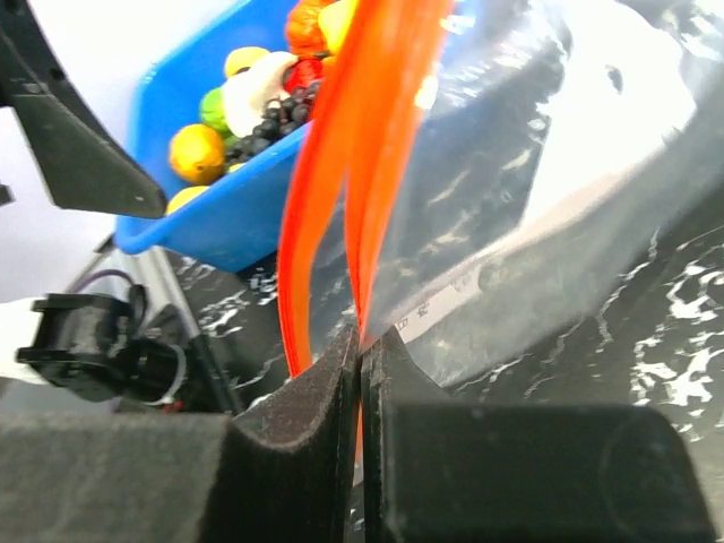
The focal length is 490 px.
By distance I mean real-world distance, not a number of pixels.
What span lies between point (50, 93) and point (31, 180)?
51.2 centimetres

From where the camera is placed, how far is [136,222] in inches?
19.47

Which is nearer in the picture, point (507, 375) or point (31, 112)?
point (31, 112)

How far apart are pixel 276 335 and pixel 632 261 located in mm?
325

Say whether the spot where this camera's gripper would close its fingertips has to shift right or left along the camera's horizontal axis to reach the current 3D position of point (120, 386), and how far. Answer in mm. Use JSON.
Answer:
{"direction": "left", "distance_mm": 218}

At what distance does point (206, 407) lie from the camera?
1.608ft

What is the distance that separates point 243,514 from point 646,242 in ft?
1.212

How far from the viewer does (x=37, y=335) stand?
16.75 inches

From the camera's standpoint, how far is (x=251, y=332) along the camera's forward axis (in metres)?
0.513

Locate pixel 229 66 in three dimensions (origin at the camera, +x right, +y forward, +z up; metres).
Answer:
(-0.158, 0.596, 0.245)

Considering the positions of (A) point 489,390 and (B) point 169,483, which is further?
(A) point 489,390

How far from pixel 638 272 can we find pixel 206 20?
59.4 centimetres

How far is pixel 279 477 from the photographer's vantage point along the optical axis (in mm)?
47

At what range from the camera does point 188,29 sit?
0.638 meters

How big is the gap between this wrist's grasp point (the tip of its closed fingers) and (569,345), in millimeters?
242

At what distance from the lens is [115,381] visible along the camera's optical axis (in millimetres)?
447

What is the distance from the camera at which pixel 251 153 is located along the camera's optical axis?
485 mm

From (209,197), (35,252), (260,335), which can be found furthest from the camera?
(35,252)

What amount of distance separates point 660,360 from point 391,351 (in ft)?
0.872

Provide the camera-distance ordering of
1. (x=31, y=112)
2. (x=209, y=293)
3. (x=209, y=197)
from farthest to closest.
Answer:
(x=209, y=293) → (x=209, y=197) → (x=31, y=112)

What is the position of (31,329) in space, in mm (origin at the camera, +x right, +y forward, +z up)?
(-279, 428, -49)

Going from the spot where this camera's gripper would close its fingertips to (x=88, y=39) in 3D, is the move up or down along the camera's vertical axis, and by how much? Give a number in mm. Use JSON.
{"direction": "up", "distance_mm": 293}

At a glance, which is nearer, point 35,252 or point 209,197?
point 209,197

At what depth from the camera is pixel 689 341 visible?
300 mm

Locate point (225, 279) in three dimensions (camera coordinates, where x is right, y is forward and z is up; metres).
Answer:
(-0.156, 0.574, -0.010)

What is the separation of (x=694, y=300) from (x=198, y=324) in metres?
0.480

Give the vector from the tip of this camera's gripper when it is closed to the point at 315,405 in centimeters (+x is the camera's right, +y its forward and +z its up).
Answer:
(-0.9, -6.3, -0.5)
